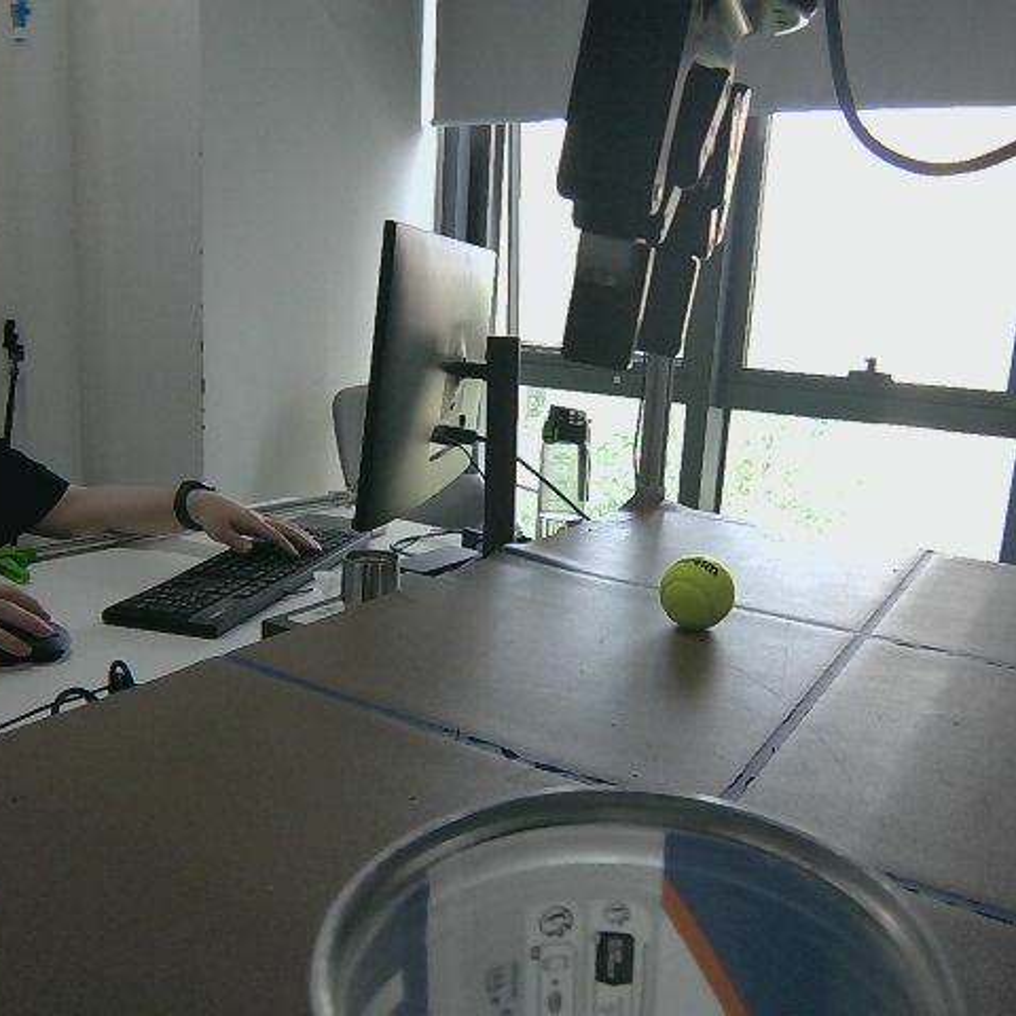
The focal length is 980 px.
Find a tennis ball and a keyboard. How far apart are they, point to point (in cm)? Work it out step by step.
Tennis ball: at (697, 583), depth ~ 86.1 cm
Keyboard: at (231, 587), depth ~ 119.0 cm
Gap in the image plane ~ 51.2 cm
Depth gap = 119.0 - 86.1 = 32.9 cm
Total distance = sqrt(gap in the image plane**2 + depth gap**2) = sqrt(51.2**2 + 32.9**2) = 60.9 cm
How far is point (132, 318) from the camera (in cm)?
230.6
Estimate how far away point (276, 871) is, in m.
0.485
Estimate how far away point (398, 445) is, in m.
1.079
